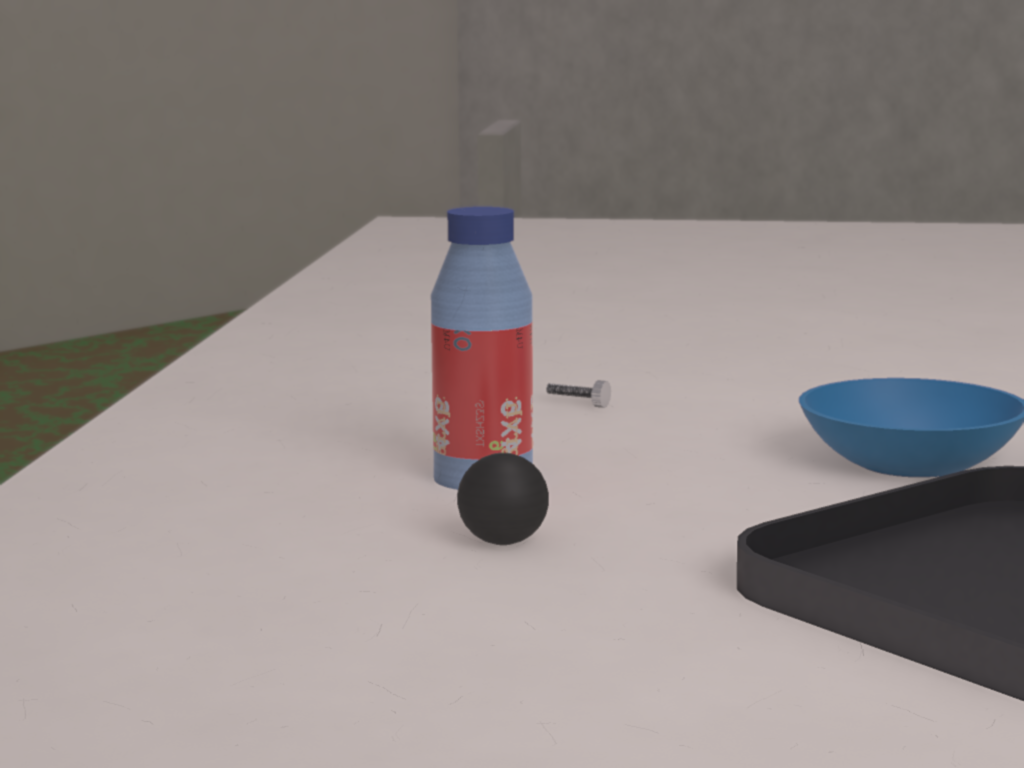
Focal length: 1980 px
The image puts the bottle near [480, 346] at a depth of 87.9 cm.
The bottle near [480, 346] lies at a distance from the bowl near [913, 412] of about 23.2 cm.
Looking through the camera, the bolt near [595, 394] is about 104.3 cm away.
Of pixel [645, 269] and the ball near [503, 498], the one in front from the camera's view is the ball near [503, 498].
